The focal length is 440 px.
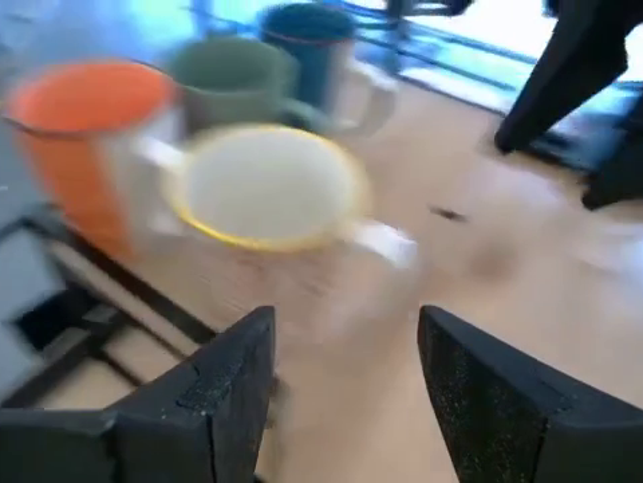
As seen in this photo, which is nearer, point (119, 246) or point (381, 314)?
point (119, 246)

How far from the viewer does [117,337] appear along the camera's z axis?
40.4cm

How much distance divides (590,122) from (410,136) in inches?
11.91

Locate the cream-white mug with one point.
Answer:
[268, 188]

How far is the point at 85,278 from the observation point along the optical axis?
28.5cm

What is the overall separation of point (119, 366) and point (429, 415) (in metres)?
0.281

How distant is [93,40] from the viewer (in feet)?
8.599

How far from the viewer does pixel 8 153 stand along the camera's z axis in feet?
6.734

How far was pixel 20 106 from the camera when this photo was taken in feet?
0.766

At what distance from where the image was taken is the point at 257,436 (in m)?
0.086

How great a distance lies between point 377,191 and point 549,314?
0.257 m

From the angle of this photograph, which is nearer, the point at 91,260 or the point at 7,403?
the point at 91,260

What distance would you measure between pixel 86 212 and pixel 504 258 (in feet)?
1.498

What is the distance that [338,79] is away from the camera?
1.280 ft

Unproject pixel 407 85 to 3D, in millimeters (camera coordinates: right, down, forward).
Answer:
(162, -295, 829)

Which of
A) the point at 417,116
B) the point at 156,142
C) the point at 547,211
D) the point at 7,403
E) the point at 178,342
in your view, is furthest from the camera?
the point at 417,116

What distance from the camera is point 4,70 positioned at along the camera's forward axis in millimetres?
2536

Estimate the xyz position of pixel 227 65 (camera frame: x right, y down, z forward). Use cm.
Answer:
(-7.0, -13.1, 32.0)
